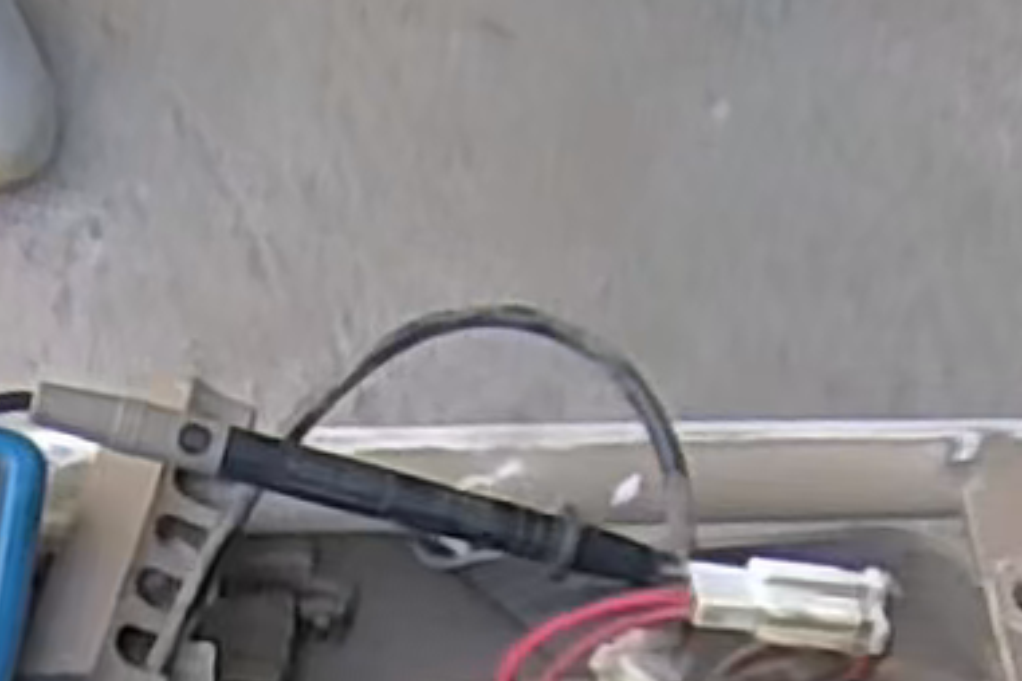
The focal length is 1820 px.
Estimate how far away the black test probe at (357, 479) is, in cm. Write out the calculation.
Endpoints: (31, 400), (684, 574)
True span ≈ 11.8 cm
Apparent span = sqrt((684 - 31)^2 + (574 - 400)^2) = 676 px
Distance = focal length * true span / apparent span = 1820 * 11.8 / 676 = 31.8 cm
